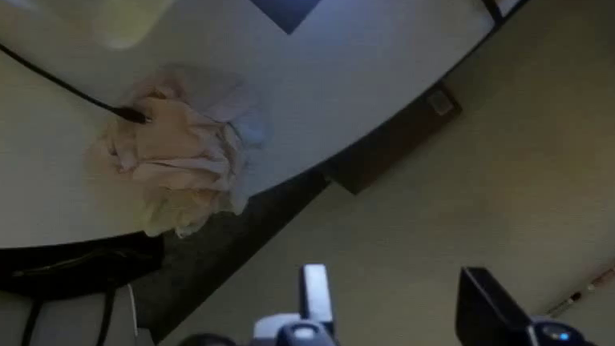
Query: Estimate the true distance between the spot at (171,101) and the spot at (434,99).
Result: 1.24 m
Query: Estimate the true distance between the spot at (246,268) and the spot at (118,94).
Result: 1.65 m
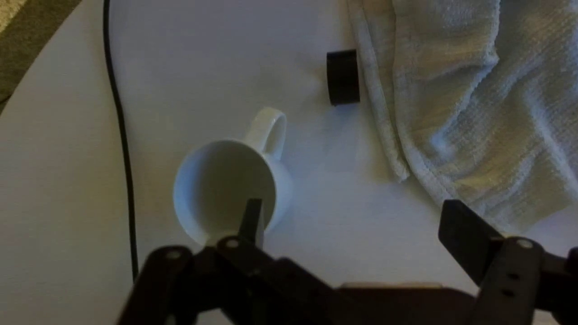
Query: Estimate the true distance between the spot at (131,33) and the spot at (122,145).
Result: 0.13 m
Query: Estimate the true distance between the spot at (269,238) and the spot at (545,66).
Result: 0.29 m
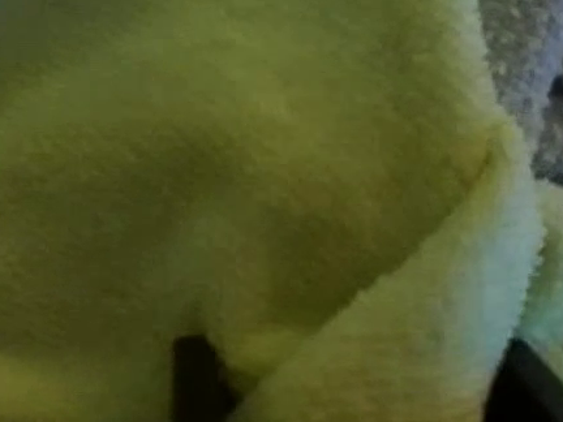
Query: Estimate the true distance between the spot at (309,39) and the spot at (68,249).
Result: 0.05 m
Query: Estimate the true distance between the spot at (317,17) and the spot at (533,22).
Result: 0.03 m
